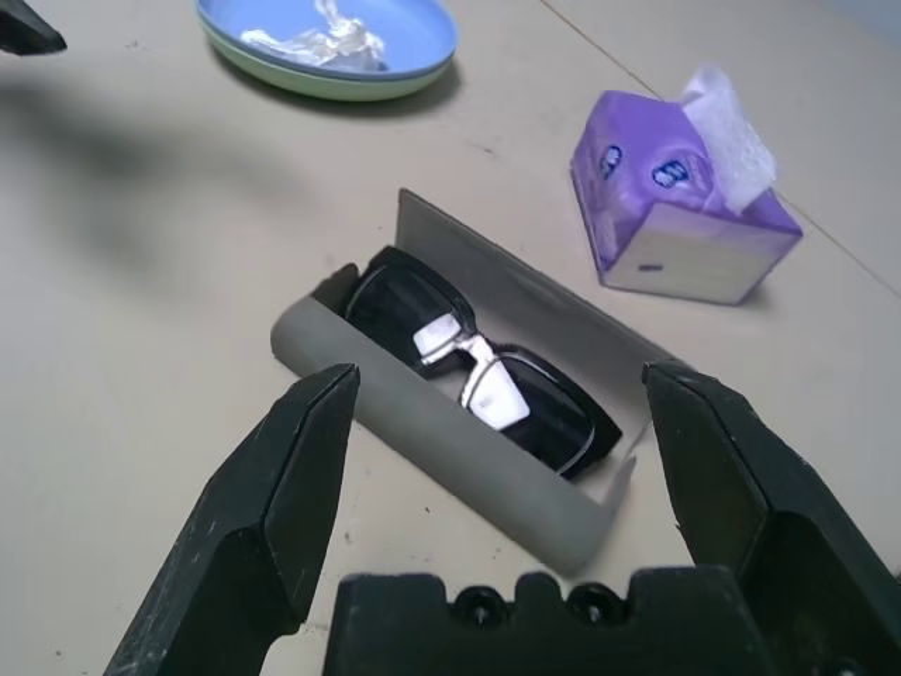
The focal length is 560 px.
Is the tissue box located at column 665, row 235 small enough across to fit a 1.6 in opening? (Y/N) N
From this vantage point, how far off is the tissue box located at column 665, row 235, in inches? about 11.7 in
